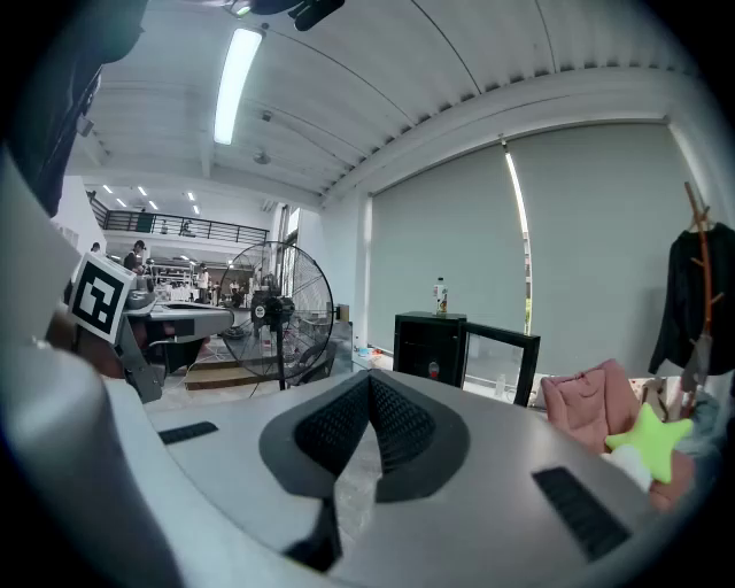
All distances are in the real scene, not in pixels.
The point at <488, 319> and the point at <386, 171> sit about 2.01 m from each other.
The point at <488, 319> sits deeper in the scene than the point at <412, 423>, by 1.18 m.
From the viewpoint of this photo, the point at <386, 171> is 1.92 m away.
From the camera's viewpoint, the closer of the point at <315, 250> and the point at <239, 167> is the point at <239, 167>.
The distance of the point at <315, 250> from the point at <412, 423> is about 3.38 m.
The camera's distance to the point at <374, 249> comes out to 2.28 m.
